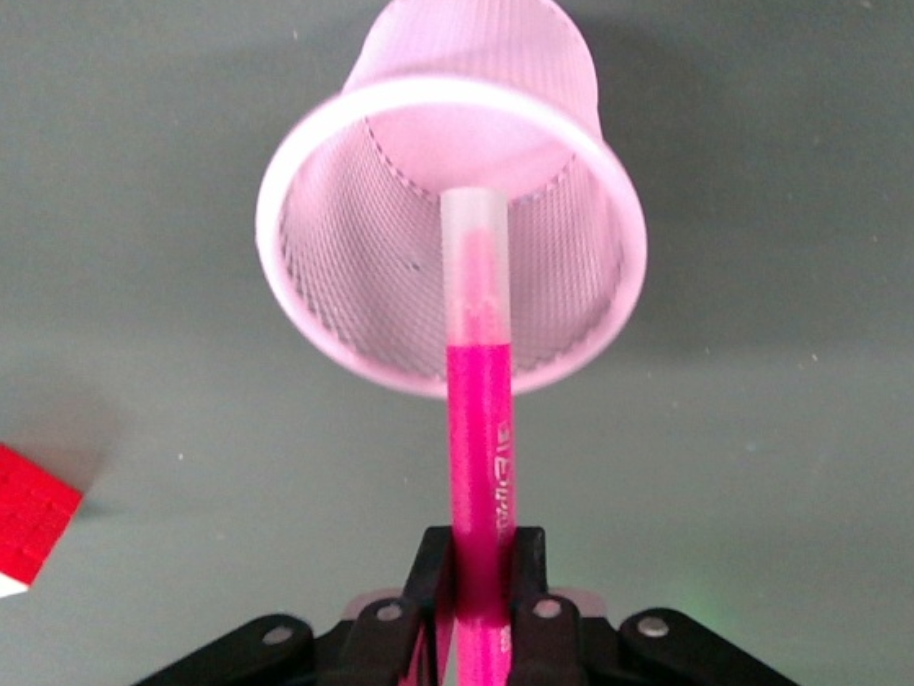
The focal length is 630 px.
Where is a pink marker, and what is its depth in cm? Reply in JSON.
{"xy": [480, 441], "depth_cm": 14.2}
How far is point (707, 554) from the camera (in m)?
0.436
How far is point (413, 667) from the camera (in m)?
0.108
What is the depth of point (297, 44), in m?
0.205
